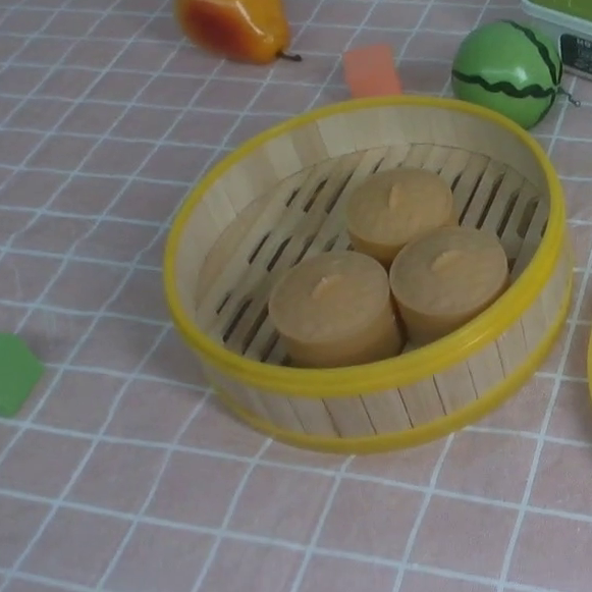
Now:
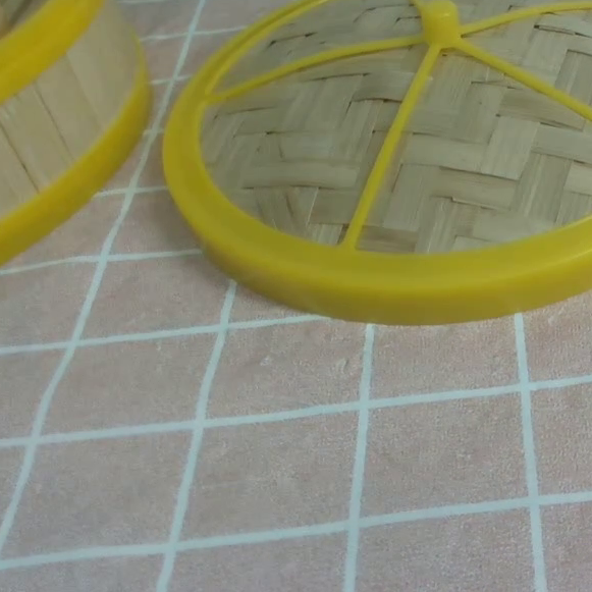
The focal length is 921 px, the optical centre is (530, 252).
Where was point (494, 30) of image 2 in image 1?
out of view
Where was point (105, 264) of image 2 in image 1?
[542, 442]
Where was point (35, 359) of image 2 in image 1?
[499, 514]
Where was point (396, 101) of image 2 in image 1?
out of view
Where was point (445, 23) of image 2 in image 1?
out of view
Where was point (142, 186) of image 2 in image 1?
[566, 375]
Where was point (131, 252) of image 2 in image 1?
[559, 436]
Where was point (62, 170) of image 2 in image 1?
[520, 365]
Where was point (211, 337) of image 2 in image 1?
out of view
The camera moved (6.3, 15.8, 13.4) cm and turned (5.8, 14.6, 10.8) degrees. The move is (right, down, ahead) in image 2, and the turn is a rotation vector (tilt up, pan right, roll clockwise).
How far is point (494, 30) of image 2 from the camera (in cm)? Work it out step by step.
Same point in image 1: out of view, so can't triangulate
Depth by eye ≈ 37.7 cm
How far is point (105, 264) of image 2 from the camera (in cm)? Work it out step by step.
Same point in image 1: (542, 442)
Lens distortion: small
Without the rotation = (542, 442) rotated by (-5.8, -14.6, -10.8) degrees = (348, 565)
Disparity in y = 565 − 264 = 301 px
Pixels from centre = 565 − 252 = 313 px
Depth = (focal length × move down − pixels from centre × move ahead) / disparity = (921 × 15.8 − 313 × 13.4) / 301 = (14551.8 − 4194.2) / 301 = 10357.6 / 301 = 34.4 cm
